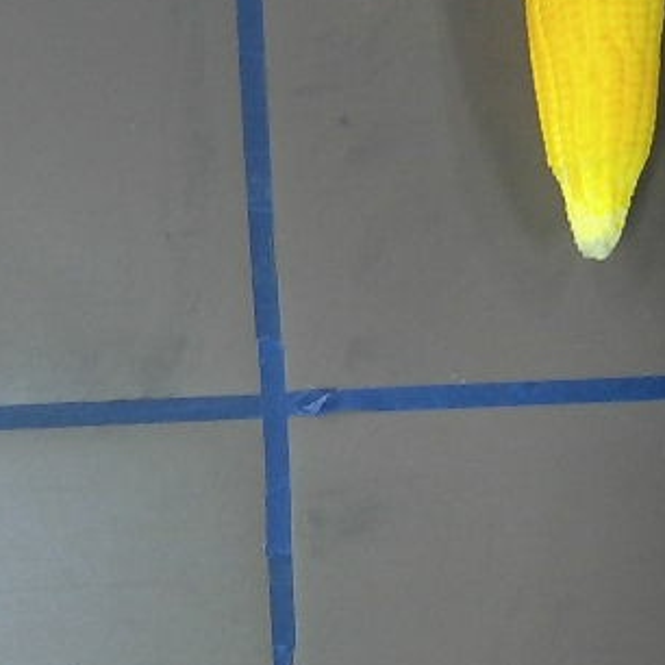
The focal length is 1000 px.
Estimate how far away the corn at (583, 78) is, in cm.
34.7
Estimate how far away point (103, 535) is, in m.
0.412
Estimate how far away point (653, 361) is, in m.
0.404
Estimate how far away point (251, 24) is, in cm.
37.7
